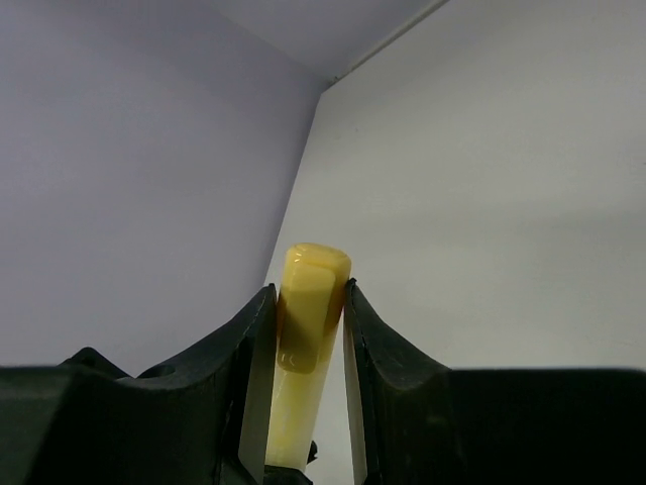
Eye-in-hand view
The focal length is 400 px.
How far away does the surface at (246, 213) sit from the point where this was shot in cm? A rough figure will do. Use a full sentence.
The surface at (246, 213) appears at a camera distance of 71 cm.
Quick one: the surface at (416, 279) nearer the lens than the surface at (140, 107)? Reply YES or NO.
YES
Check which of the surface at (463, 146) and the surface at (92, 82) is farther from the camera. Use a full sentence.
Of the surface at (463, 146) and the surface at (92, 82), the one with the larger depth is the surface at (92, 82).
Could you check if the surface at (545, 171) is closer to the camera than 10 cm? Reply YES or NO.
NO
Need depth of the surface at (309, 82) from the camera. I need it in cm. A rough figure will do. Use a full sentence.
From the lens, the surface at (309, 82) is about 77 cm away.
How far off is the surface at (246, 213) from the surface at (416, 279) in cm? A rough figure will do. Use a full sentence.
Between the surface at (416, 279) and the surface at (246, 213), the distance is 42 cm.
